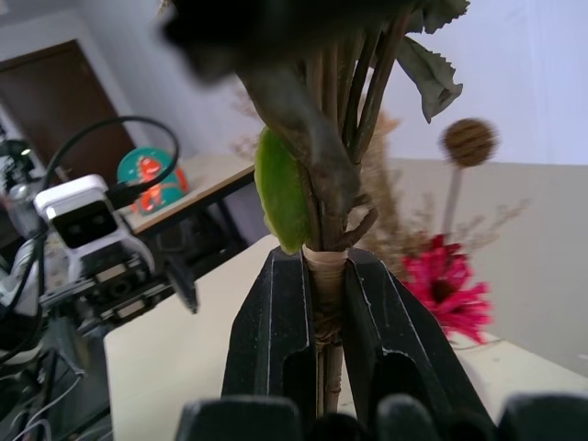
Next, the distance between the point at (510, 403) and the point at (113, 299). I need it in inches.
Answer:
11.6 inches
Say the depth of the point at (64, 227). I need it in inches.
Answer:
10.4 inches
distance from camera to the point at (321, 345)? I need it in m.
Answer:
0.083 metres
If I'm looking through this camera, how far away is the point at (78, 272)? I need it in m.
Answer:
0.275 metres
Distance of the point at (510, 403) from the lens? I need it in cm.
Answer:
4.6 centimetres
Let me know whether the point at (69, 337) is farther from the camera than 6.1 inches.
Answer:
Yes
